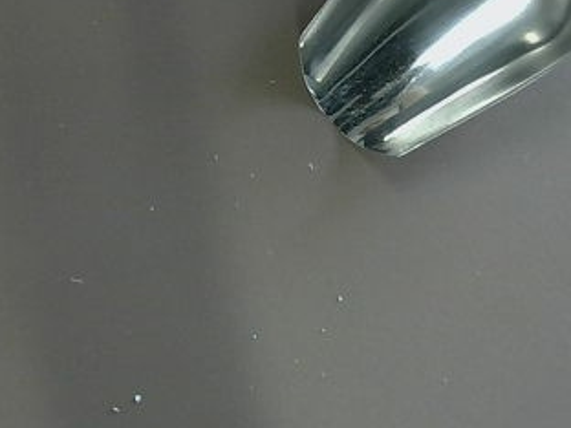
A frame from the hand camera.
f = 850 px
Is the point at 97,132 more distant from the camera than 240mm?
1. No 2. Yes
2
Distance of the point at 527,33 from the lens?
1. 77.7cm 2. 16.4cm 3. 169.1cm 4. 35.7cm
4
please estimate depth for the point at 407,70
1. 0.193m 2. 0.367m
2
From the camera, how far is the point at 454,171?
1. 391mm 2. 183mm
1
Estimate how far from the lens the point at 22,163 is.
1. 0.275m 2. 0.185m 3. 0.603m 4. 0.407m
4
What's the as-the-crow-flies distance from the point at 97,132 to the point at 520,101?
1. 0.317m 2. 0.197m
2
